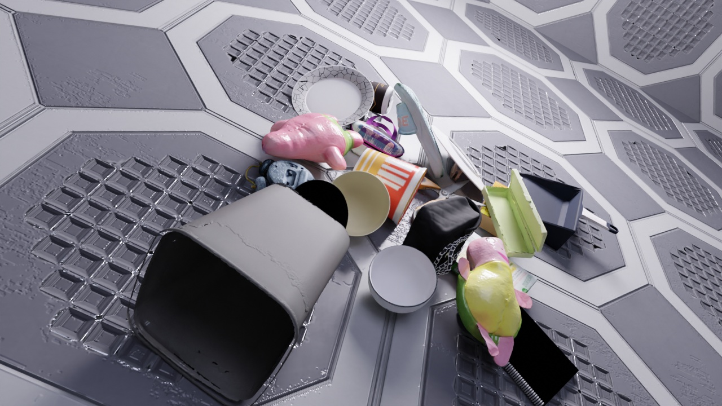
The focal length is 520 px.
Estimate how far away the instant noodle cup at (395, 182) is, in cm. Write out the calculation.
Endpoints: (353, 168), (413, 198)
Actual size: about 13.3 cm
Size in pixels = sqrt((413 - 353)^2 + (198 - 168)^2) = 67 px
Depth = focal length * actual size / size in pixels = 520 * 13.3 / 67 = 103.2 cm
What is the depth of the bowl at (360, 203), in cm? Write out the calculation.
Endpoints: (350, 171), (369, 234)
Actual size: about 12.2 cm
Size in pixels = sqrt((369 - 350)^2 + (234 - 171)^2) = 66 px
Depth = focal length * actual size / size in pixels = 520 * 12.2 / 66 = 96.1 cm
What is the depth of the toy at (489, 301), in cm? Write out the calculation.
Endpoints: (458, 259), (508, 361)
Actual size: about 19.6 cm
Size in pixels = sqrt((508 - 458)^2 + (361 - 259)^2) = 114 px
Depth = focal length * actual size / size in pixels = 520 * 19.6 / 114 = 89.4 cm
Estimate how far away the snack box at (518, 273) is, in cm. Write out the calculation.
Endpoints: (463, 244), (528, 291)
Actual size: about 15.8 cm
Size in pixels = sqrt((528 - 463)^2 + (291 - 244)^2) = 80 px
Depth = focal length * actual size / size in pixels = 520 * 15.8 / 80 = 102.7 cm
